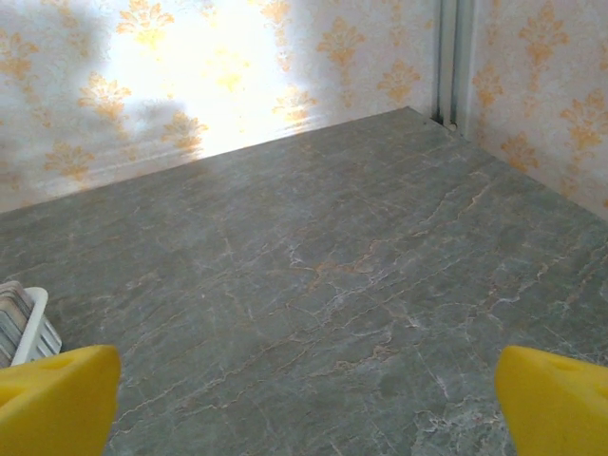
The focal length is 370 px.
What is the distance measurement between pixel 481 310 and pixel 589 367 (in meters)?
0.15

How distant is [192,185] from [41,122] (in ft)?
0.62

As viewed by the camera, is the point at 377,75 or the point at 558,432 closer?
the point at 558,432

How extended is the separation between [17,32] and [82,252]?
238 mm

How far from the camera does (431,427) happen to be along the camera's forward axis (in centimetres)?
17.5

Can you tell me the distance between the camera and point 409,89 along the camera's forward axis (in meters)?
0.51

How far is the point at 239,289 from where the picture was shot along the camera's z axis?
0.27 m

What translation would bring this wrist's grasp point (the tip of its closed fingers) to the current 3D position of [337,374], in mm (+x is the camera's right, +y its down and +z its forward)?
(16, 48, 111)

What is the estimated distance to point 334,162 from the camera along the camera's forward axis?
16.24 inches

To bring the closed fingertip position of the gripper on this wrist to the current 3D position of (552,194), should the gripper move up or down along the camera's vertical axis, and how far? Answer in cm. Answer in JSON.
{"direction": "up", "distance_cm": 6.1}

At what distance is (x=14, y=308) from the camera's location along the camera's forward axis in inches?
8.50

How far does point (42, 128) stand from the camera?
42.5cm

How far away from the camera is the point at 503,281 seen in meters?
0.24

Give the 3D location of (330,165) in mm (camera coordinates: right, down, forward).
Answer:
(25, -65, 410)

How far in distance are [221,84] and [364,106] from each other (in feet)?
0.62

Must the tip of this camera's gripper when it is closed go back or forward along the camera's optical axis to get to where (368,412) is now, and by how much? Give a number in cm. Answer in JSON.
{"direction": "forward", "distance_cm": 9.2}

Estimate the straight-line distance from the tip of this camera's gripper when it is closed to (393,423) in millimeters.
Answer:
113

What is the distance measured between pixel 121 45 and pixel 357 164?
289 mm

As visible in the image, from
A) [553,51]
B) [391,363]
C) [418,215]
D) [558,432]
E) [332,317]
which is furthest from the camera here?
[553,51]

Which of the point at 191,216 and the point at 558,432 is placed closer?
the point at 558,432

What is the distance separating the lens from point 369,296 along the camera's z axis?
9.74 inches

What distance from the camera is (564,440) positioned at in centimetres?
7.1

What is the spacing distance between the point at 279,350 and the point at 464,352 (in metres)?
0.10

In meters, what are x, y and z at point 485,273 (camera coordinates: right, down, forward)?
(0.119, 0.032, 0.248)

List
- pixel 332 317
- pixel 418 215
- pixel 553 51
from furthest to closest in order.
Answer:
pixel 553 51 > pixel 418 215 > pixel 332 317

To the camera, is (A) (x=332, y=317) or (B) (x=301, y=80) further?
(B) (x=301, y=80)

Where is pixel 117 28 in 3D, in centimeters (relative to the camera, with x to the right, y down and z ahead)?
(-20.4, -21.0, 39.3)
